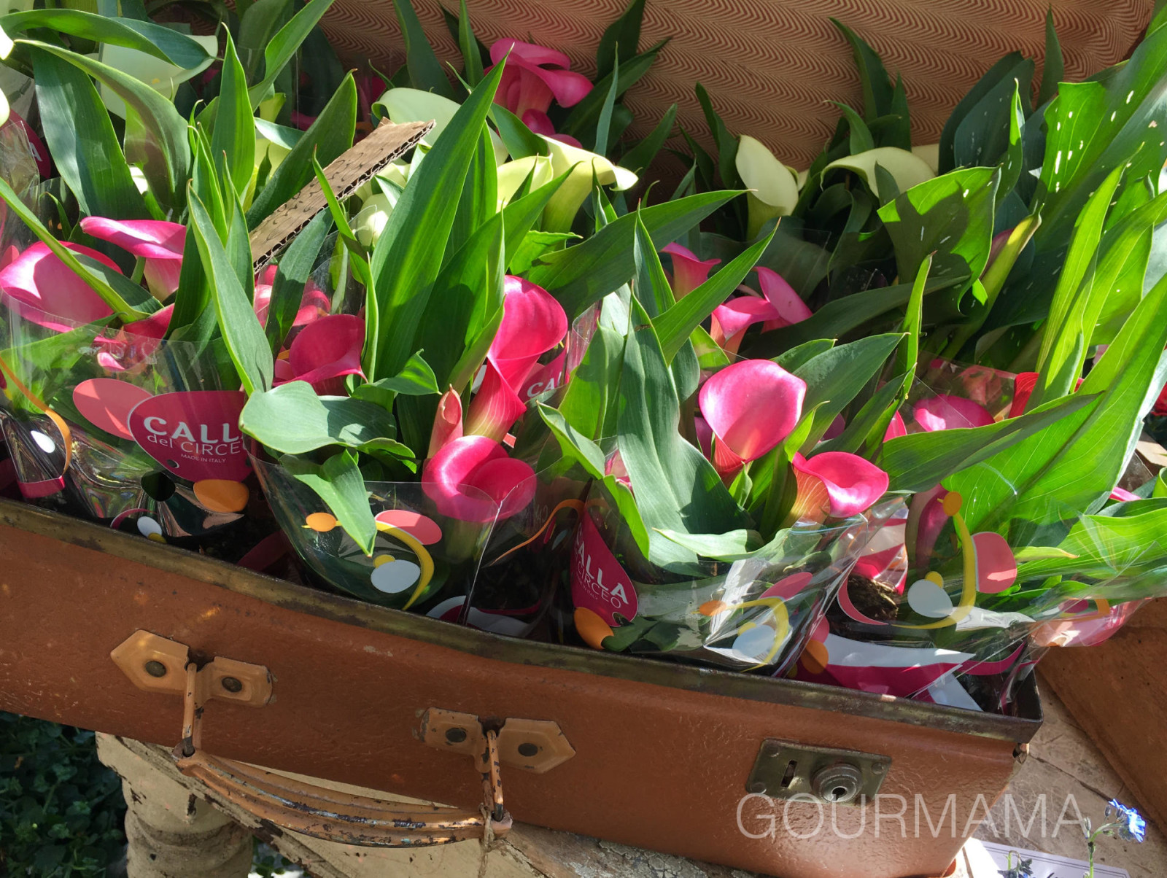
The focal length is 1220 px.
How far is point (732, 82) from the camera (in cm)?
73.7
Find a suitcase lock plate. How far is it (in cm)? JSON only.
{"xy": [817, 773], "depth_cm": 52.8}
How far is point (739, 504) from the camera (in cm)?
48.0
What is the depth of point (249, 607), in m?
0.504
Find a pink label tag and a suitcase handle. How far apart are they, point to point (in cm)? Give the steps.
Pink label tag: at (194, 433), depth ≈ 46.8 cm
Suitcase handle: at (332, 802), depth ≈ 50.7 cm
Gap across the image ≈ 16.0 cm
Depth gap = 50.7 − 46.8 = 3.9 cm
Total distance = √(gap across the image² + depth gap²) = √(16.0² + 3.9²) = 16.5 cm
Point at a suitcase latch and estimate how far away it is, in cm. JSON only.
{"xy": [511, 738], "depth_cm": 52.2}
